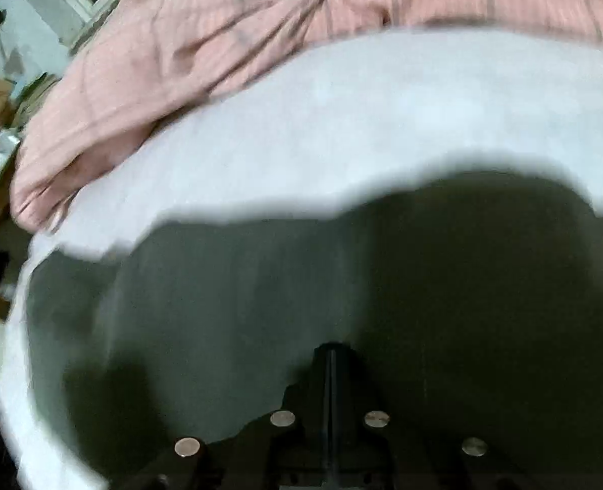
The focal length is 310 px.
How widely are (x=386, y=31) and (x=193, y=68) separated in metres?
0.227

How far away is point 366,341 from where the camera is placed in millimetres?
121

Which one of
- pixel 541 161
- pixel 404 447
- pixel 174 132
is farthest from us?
pixel 174 132

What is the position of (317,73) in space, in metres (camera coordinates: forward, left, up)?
(0.276, -0.012, 0.171)

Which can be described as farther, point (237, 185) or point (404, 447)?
point (237, 185)

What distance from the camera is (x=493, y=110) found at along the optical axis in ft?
0.541

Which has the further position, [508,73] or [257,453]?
[508,73]

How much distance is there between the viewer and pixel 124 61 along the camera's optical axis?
11.48 inches

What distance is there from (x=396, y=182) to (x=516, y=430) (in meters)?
0.139

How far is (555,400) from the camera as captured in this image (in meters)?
0.075

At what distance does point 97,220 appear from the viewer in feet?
1.167

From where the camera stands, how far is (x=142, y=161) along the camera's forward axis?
1.205 feet

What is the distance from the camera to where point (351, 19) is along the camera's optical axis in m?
0.286

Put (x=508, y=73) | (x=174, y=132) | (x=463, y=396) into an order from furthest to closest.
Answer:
(x=174, y=132)
(x=508, y=73)
(x=463, y=396)

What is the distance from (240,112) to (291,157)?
0.122 meters

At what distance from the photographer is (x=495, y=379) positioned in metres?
0.092

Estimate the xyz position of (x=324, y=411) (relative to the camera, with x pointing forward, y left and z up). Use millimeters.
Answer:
(79, -6, -47)

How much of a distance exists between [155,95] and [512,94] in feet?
1.215

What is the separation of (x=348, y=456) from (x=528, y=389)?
0.249 feet

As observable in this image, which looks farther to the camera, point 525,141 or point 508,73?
point 508,73

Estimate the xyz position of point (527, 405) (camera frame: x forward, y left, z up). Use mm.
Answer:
(80, -82, -58)

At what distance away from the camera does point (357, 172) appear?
0.607 feet
